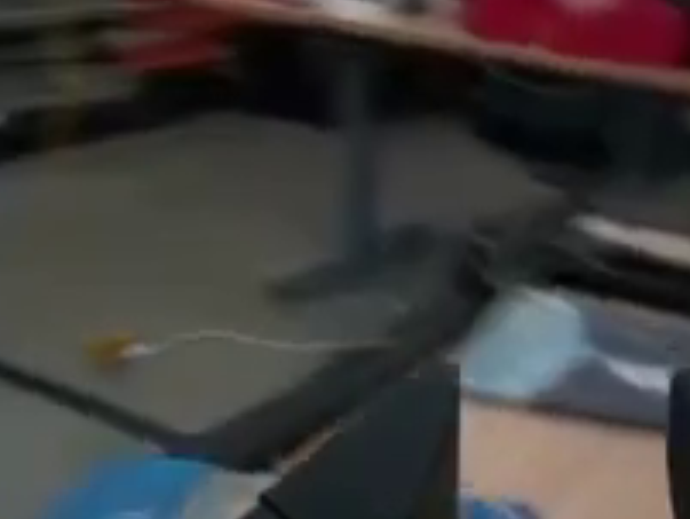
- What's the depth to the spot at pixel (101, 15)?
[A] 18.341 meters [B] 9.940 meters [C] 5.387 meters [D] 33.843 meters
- C
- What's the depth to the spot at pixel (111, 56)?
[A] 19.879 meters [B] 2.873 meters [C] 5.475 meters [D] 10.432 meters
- C
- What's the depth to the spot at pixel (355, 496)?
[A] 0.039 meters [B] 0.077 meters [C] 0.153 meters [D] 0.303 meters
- B
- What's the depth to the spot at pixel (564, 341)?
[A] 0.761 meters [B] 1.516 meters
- A
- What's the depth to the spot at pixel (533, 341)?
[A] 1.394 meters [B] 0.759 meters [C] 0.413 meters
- B
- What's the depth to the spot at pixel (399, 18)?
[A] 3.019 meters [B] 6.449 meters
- A
